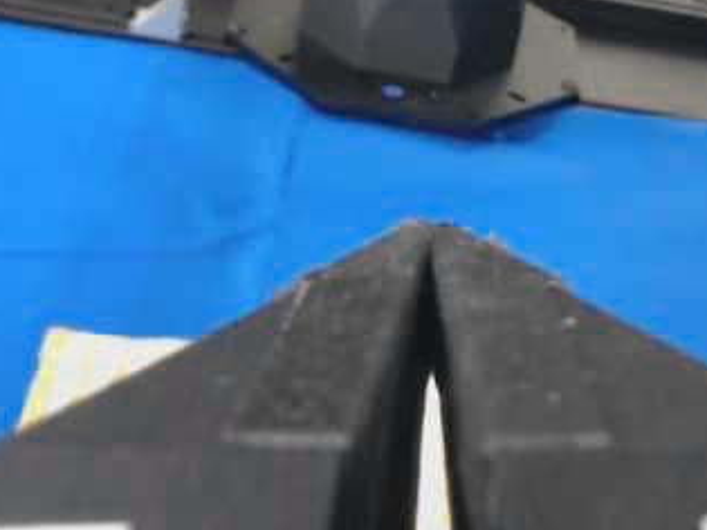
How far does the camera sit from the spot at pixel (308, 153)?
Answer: 28.8 in.
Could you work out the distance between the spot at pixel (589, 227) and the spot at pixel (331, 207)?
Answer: 4.9 in.
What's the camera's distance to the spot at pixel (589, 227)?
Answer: 27.5 in.
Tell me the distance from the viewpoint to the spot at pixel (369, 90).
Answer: 29.6 in.
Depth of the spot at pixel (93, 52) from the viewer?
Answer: 31.1 in.
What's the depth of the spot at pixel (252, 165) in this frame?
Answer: 28.3 in.
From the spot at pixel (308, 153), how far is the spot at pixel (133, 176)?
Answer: 3.5 in.
